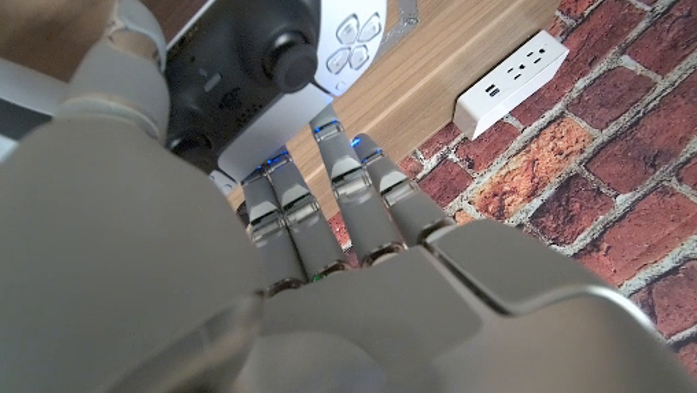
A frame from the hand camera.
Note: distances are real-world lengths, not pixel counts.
- Euclidean distance the spot at pixel <428, 175> to the spot at pixel <491, 73>: 15.9 cm
- the spot at pixel <491, 73> depth value: 44.3 cm
- the spot at pixel <428, 175> camera distance: 52.3 cm
